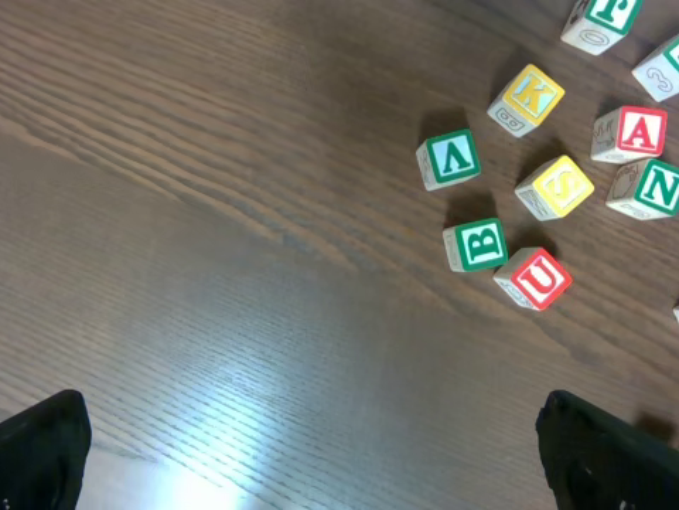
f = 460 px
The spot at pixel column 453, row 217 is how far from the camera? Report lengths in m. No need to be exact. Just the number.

0.33

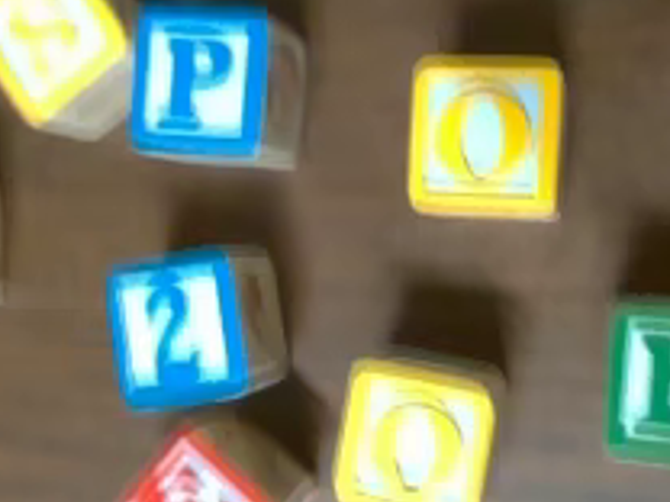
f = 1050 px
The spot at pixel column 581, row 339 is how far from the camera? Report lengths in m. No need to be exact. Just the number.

0.23

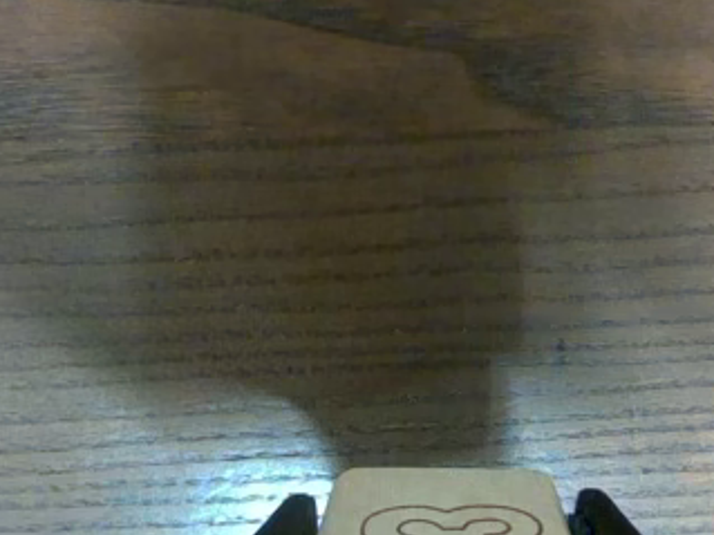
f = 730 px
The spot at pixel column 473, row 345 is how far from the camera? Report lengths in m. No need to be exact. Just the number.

0.12

